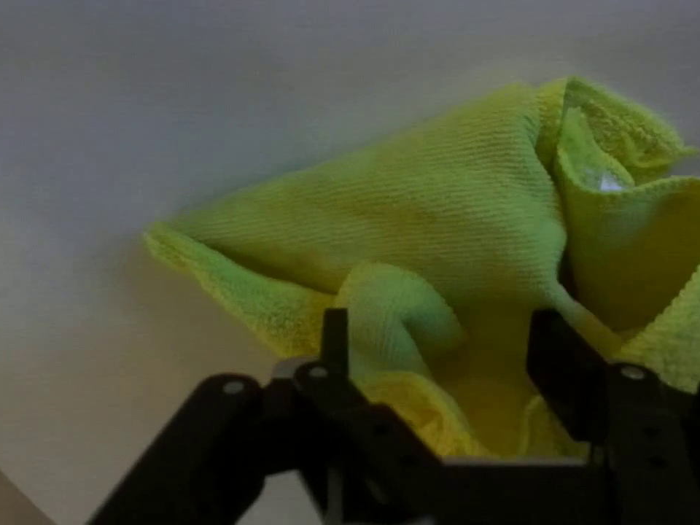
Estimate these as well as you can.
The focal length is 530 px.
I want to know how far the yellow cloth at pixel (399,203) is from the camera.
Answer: 16.8 cm
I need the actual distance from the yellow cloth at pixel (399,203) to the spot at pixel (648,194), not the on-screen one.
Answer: 7.3 cm
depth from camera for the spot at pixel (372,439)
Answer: 9.2 cm
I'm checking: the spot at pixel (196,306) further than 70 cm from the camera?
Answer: No
